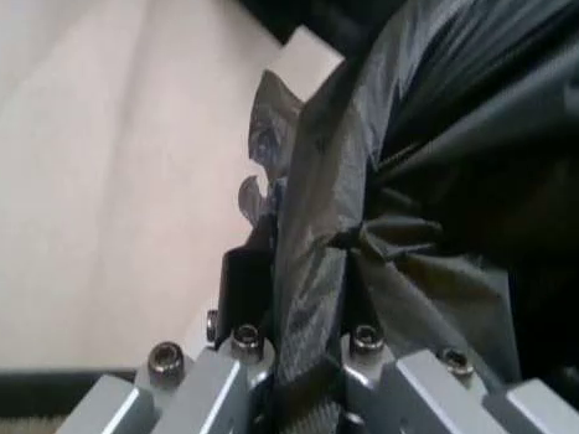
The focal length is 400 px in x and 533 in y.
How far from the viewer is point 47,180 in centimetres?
32.6

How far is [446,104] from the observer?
145 mm

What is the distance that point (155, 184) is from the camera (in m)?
0.38

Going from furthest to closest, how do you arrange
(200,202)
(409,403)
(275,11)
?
(200,202), (275,11), (409,403)

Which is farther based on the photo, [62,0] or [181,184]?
[181,184]

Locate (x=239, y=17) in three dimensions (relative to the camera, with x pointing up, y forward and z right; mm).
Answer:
(131, 356, -44)

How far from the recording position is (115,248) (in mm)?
385

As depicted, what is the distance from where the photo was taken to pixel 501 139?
0.16m

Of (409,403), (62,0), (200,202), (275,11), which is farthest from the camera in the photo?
(200,202)

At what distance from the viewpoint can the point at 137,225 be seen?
0.39 meters

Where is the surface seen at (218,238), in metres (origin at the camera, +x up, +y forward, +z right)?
(-0.018, 0.446, -0.080)

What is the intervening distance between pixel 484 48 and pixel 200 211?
32.3 cm

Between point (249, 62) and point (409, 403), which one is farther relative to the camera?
point (249, 62)

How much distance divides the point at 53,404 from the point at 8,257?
0.505ft

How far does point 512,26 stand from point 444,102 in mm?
26

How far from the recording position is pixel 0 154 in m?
0.30

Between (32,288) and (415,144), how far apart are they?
362mm

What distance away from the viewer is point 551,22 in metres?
0.14

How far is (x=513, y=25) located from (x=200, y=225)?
0.34 metres

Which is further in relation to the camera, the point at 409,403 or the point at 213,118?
the point at 213,118

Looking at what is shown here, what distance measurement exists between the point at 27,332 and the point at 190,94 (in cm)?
24.2

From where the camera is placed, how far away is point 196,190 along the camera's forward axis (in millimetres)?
406

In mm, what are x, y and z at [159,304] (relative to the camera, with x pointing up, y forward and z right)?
(-74, 441, -148)
